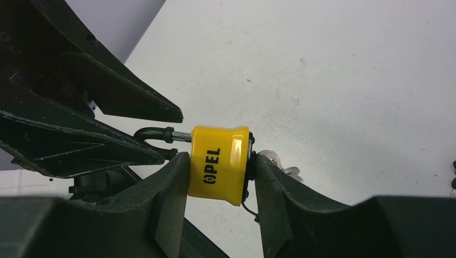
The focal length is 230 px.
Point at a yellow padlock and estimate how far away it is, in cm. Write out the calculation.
Pixel: (220, 144)
Endpoints: (217, 199), (222, 128)
Apparent size = √((222 - 217)² + (199 - 128)²) = 71 px
True size ≈ 4.2 cm
Depth = focal length × true size / apparent size = 230 × 4.2 / 71 = 13.6 cm
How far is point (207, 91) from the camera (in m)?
0.590
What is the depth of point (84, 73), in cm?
16.0
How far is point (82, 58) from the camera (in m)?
0.149
